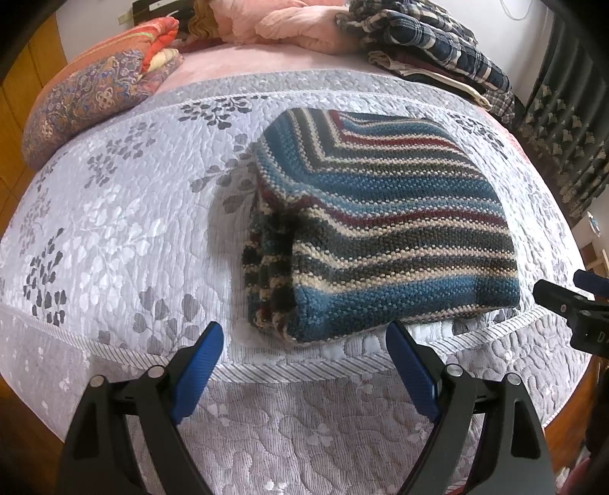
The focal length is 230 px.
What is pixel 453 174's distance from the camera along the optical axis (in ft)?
0.61

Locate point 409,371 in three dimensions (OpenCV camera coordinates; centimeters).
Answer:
(4.6, 4.8, 8.5)

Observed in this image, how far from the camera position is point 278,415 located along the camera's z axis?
0.526 ft

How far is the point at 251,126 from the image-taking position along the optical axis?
1.058 ft

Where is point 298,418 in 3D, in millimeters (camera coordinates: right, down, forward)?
(-4, 130, 160)

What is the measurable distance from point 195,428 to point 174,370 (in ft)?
0.44

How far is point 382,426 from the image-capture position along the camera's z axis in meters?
0.15

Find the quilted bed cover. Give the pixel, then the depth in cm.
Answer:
(115, 229), 23.3 cm

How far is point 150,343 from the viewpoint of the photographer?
180mm

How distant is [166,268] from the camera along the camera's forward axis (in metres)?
0.21

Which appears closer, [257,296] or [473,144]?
[257,296]

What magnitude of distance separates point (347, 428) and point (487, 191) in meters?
0.25

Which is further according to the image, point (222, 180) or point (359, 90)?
point (359, 90)

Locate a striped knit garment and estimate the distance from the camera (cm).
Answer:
(381, 221), 18.6 cm

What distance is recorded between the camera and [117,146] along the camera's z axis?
12.78 inches

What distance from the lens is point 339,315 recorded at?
0.501 feet

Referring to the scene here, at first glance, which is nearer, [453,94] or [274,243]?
[274,243]

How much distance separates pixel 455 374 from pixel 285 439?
0.15m

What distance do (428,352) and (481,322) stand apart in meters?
0.18
